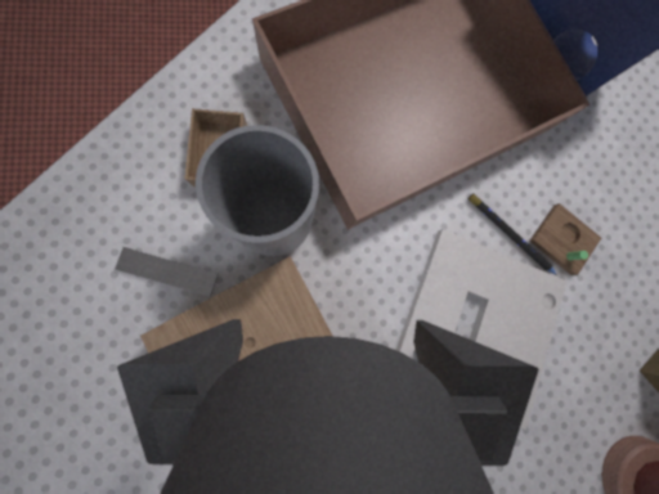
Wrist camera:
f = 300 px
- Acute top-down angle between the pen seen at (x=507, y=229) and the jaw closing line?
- 42 degrees
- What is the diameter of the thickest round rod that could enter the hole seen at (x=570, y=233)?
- 0.026 metres
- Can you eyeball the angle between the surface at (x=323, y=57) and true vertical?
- 90 degrees
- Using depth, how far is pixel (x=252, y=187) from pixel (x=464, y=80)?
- 0.292 metres
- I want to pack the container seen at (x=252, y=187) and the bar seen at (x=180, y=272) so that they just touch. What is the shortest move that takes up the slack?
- 0.042 metres
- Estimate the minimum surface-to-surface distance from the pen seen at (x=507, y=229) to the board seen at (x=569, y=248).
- 0.006 metres
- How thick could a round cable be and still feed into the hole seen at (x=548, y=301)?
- 0.018 metres
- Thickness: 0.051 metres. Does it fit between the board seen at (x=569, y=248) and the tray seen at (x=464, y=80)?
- Yes
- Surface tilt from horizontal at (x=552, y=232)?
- 0 degrees
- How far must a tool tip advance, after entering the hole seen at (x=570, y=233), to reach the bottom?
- 0.007 metres
